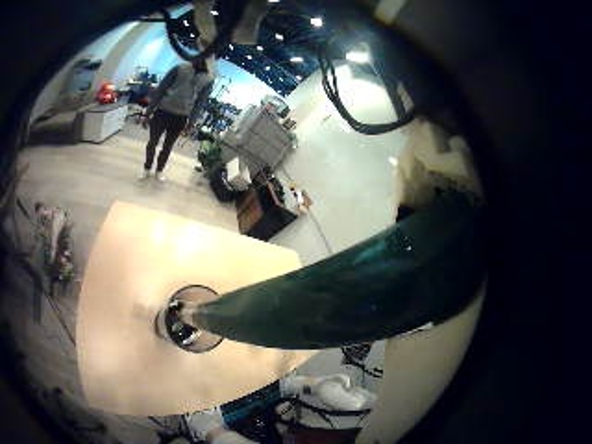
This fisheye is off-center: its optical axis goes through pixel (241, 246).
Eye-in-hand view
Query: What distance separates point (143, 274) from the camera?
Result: 38.8 cm
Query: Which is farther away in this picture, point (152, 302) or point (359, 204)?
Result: Point (359, 204)
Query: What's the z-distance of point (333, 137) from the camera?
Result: 132.4 cm
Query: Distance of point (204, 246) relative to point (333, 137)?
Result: 217.4 cm
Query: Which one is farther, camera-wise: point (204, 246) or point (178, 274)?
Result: Point (204, 246)
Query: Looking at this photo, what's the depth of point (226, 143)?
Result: 170.6 cm
